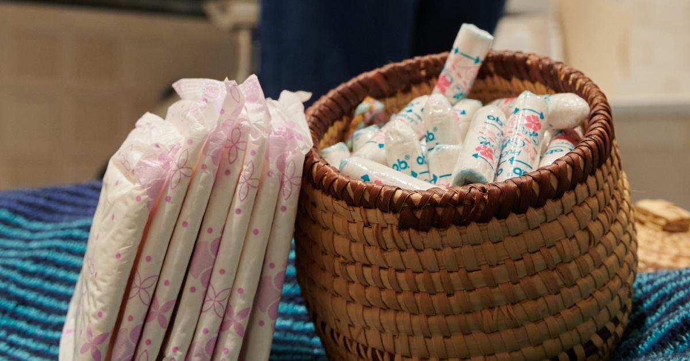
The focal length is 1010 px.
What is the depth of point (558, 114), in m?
0.597
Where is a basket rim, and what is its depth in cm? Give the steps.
Pixel: (468, 194)
Edges: (306, 158), (612, 133)
Size in the image = √((612 - 306)² + (158 - 133)²) = 307 px
Actual size ≈ 16.5 cm
Depth = focal length × actual size / size in the image = 1010 × 16.5 / 307 = 54.3 cm
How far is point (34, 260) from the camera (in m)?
0.731
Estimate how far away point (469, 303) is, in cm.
53.2
